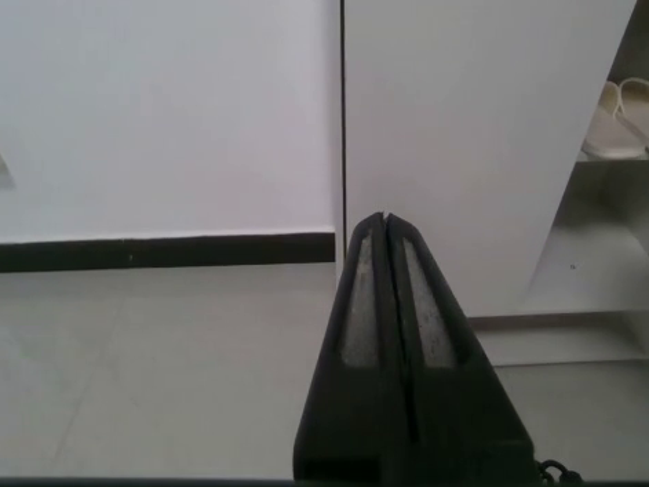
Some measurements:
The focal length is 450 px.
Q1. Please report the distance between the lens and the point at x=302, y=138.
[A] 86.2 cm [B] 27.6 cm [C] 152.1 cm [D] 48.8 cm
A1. [A]

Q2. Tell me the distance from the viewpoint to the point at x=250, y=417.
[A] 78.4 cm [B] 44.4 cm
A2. [A]

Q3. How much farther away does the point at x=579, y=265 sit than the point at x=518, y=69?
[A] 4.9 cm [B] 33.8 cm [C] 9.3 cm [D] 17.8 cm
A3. [B]

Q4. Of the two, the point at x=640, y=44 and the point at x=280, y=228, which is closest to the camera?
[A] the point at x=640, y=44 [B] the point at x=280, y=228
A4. [A]

